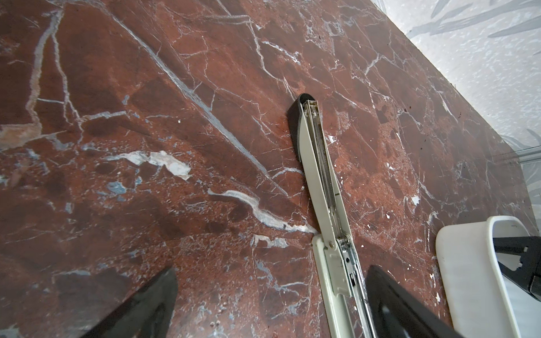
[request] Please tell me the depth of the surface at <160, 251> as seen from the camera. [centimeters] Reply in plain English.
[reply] The camera sees the surface at <160, 251> at a depth of 13.6 centimeters.
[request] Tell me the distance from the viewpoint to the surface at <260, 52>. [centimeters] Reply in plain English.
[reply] The surface at <260, 52> has a depth from the camera of 22.5 centimeters.
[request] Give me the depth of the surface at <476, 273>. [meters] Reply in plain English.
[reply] From where the picture was taken, the surface at <476, 273> is about 0.237 meters away.
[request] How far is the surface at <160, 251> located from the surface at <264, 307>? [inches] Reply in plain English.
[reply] Measured point to point, the surface at <160, 251> and the surface at <264, 307> are 3.6 inches apart.
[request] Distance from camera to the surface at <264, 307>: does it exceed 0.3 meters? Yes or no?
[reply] no
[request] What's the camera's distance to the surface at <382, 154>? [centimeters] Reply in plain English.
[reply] The surface at <382, 154> appears at a camera distance of 28.4 centimeters.
